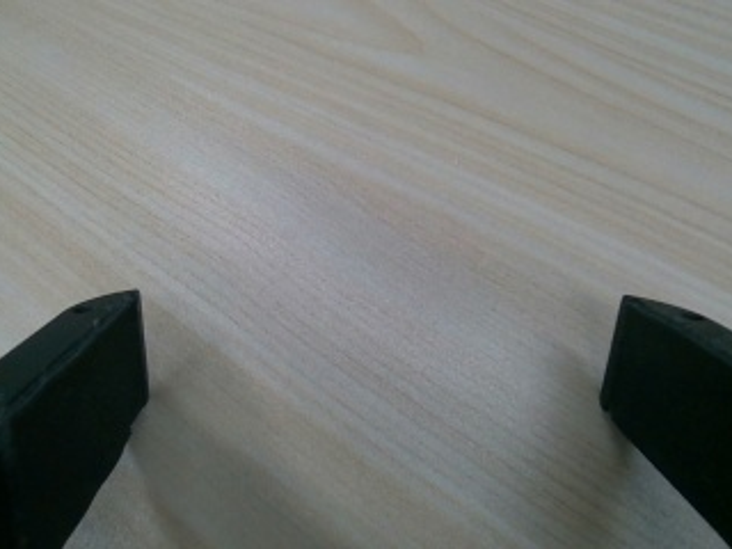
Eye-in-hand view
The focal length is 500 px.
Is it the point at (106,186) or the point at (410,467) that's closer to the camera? the point at (410,467)
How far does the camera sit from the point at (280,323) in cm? around 10.7 centimetres
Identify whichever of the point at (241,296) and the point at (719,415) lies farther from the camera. the point at (241,296)
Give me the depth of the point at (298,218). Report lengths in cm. around 11.9 centimetres
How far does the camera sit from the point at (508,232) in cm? around 12.2 centimetres
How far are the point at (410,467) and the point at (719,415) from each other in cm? around 5.0 centimetres
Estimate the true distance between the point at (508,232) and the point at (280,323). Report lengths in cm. around 5.9 centimetres
